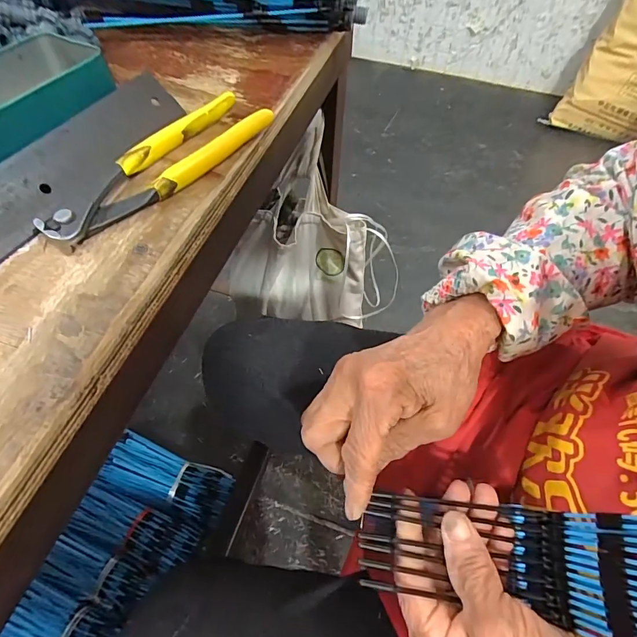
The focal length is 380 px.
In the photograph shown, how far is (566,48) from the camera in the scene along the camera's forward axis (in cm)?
182.1

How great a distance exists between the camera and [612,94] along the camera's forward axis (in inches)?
61.92

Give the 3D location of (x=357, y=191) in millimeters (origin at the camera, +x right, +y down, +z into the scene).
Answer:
(143, -471, 1431)

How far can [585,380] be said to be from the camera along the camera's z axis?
0.297 meters

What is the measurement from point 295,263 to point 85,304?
449 mm

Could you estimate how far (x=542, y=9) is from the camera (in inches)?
67.40

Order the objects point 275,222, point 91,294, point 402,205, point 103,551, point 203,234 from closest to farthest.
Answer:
point 91,294 → point 203,234 → point 275,222 → point 103,551 → point 402,205

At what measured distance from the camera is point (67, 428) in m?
0.172

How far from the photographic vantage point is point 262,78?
1.050 feet

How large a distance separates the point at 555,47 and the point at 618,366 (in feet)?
7.169

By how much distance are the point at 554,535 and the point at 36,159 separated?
14.91 inches

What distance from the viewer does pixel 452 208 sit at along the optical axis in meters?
1.470

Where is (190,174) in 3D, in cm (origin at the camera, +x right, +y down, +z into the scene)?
(-8.2, -9.2, 24.6)

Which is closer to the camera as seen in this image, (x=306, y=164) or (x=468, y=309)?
(x=468, y=309)

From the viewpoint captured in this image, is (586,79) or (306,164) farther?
(586,79)

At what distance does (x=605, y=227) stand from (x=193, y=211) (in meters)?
0.280

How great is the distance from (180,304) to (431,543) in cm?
20.9

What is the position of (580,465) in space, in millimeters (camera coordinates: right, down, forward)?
(163, 91, 238)

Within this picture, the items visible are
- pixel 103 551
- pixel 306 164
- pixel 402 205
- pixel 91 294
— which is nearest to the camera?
pixel 91 294

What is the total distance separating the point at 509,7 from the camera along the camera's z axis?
174.8 cm

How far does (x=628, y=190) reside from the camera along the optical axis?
0.271 metres

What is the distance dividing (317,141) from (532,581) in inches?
19.61
